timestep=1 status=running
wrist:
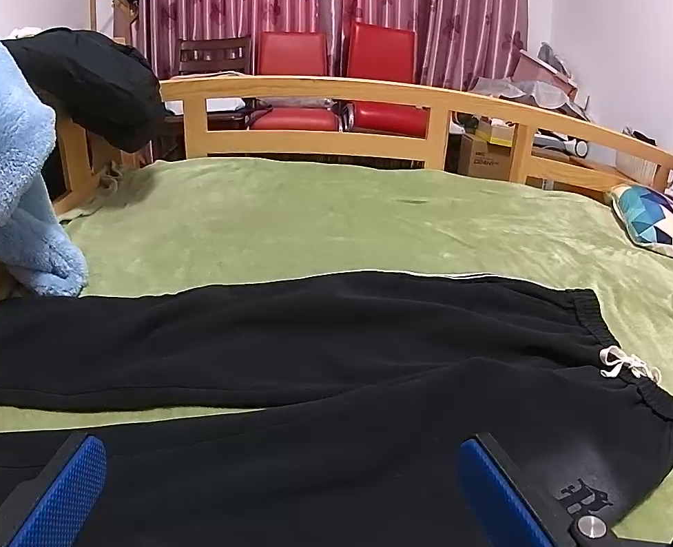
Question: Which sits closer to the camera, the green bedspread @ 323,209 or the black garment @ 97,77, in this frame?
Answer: The black garment.

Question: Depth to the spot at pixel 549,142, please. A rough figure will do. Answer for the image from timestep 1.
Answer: ~202cm.

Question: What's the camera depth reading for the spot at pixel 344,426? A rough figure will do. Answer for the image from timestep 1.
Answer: ~38cm.

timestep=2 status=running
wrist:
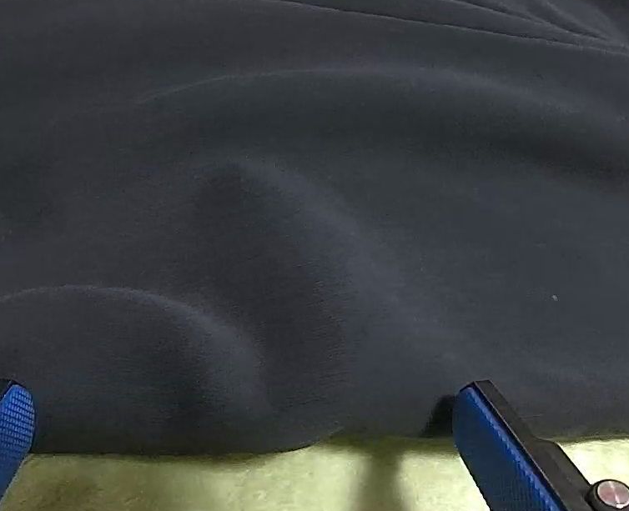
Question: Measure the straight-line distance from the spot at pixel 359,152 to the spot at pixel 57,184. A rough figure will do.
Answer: ~10cm.

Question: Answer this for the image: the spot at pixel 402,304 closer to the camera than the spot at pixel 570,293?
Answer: Yep.

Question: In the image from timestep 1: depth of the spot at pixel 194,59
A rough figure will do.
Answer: ~204cm.

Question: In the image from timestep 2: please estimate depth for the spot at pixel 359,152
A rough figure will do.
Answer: ~18cm.

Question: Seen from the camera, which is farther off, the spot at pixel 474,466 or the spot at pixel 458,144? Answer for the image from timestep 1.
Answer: The spot at pixel 458,144.

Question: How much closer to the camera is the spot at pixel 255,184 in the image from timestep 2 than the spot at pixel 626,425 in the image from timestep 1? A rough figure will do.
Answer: 26cm.

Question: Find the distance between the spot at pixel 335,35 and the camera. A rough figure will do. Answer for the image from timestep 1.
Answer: ~205cm.

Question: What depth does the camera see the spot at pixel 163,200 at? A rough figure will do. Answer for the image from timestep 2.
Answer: ~15cm.

